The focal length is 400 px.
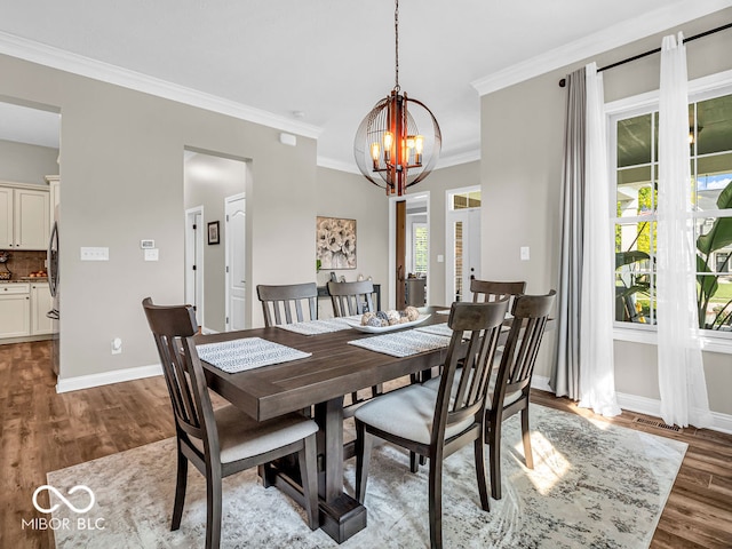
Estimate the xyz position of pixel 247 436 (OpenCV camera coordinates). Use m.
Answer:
(-0.44, 0.60, 1.46)

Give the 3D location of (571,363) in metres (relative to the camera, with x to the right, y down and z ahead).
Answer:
(1.61, 0.70, 3.11)

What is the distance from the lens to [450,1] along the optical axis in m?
2.58

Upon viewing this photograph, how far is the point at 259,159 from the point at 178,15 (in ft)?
6.13

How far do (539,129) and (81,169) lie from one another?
3.97m

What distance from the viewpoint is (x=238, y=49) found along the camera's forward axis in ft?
10.5

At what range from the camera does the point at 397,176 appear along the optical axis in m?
2.30

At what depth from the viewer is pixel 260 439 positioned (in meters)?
1.45

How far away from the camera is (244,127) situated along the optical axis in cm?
442

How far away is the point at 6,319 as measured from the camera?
523cm

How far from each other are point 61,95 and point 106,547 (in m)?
3.46

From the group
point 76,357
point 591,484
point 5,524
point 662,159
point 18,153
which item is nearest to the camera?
point 5,524

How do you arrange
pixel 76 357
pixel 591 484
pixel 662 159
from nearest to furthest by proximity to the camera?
pixel 591 484, pixel 662 159, pixel 76 357

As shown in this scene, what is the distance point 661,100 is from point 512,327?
221cm

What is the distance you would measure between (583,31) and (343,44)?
180 cm

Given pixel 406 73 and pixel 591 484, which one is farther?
pixel 406 73

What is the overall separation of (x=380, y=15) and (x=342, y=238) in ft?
13.7

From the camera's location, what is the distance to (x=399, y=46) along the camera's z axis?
10.2 feet

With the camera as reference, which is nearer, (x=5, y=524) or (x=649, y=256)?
(x=5, y=524)

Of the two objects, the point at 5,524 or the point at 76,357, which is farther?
the point at 76,357

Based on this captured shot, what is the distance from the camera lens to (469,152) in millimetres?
5922

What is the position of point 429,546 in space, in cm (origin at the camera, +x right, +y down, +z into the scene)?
(25, 106, 154)

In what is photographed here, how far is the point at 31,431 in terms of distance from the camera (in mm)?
2584
